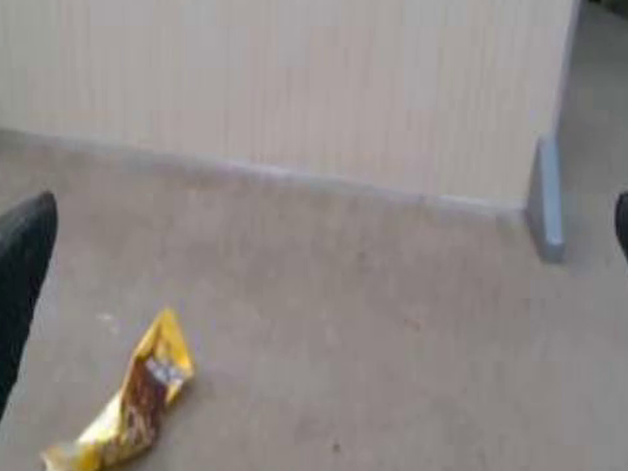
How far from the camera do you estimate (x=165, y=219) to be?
1006mm

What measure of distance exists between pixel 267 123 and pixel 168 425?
56.5 centimetres

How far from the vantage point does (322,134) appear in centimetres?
113.8

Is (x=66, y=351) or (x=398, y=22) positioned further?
(x=398, y=22)

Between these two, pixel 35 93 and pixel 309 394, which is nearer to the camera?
pixel 309 394

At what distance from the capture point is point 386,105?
1.107 meters

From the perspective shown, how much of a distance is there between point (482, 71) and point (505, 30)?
0.061 m

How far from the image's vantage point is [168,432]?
664 mm

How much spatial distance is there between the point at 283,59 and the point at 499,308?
0.475 meters

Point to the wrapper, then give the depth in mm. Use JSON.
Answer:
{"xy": [128, 403], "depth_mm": 637}

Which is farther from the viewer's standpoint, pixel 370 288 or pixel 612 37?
pixel 612 37

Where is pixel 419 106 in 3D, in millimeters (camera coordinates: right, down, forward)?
(178, -166, 1100)

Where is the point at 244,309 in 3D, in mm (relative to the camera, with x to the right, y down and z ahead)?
(-94, 73, 841)

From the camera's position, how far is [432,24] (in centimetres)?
104.7

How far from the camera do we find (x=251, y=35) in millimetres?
1087

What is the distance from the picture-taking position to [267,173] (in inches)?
46.08

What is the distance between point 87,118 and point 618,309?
92.7 cm

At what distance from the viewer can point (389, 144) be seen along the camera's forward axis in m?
1.133
